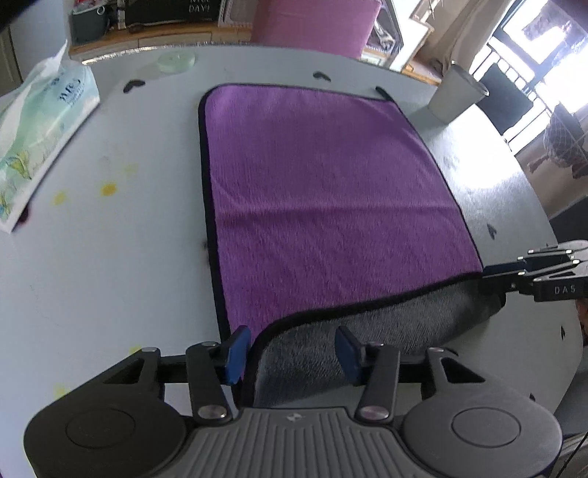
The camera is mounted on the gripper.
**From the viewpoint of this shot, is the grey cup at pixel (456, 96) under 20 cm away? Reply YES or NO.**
NO.

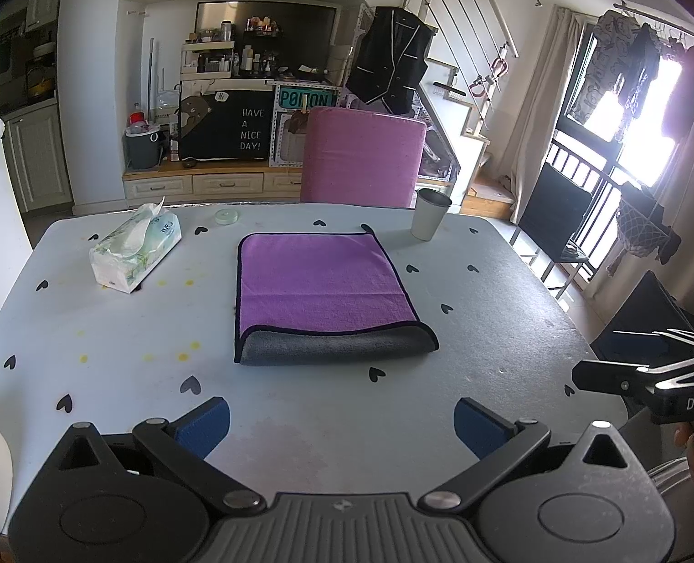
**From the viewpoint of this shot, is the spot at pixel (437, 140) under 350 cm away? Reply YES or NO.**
YES.

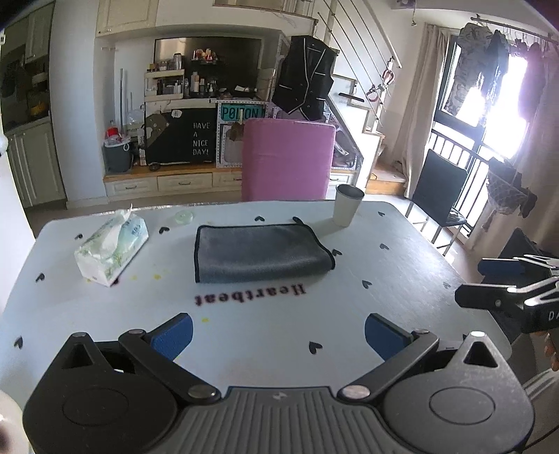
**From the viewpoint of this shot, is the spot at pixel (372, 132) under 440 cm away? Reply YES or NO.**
YES.

